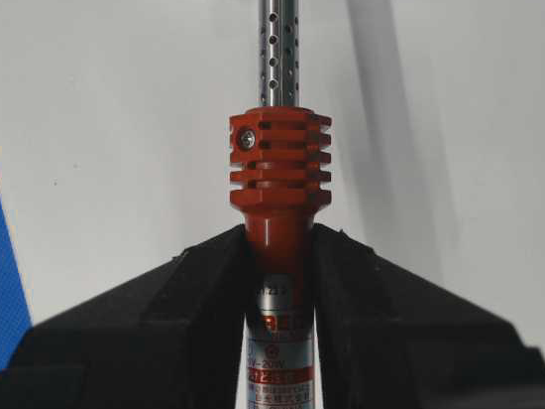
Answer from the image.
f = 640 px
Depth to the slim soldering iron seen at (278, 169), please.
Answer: Approx. 14.4 centimetres
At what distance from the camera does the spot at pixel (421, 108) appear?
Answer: Approx. 19.6 centimetres
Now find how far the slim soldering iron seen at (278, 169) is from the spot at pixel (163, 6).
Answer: Approx. 8.2 centimetres
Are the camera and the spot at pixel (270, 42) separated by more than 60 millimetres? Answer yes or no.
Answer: Yes
